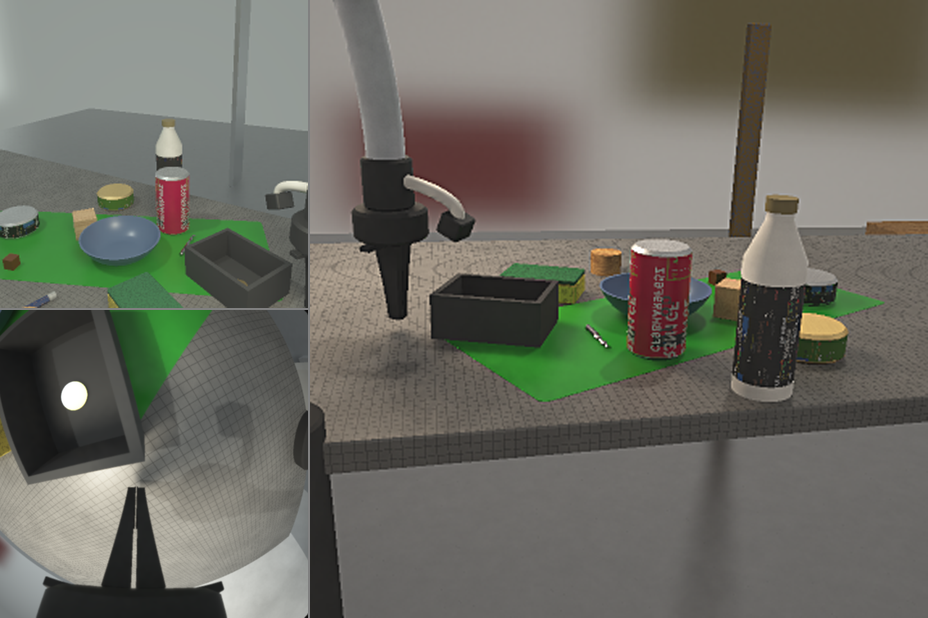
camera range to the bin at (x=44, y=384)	4 inches
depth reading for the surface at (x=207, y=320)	3 inches
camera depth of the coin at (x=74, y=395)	4 inches
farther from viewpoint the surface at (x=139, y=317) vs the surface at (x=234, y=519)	the surface at (x=234, y=519)
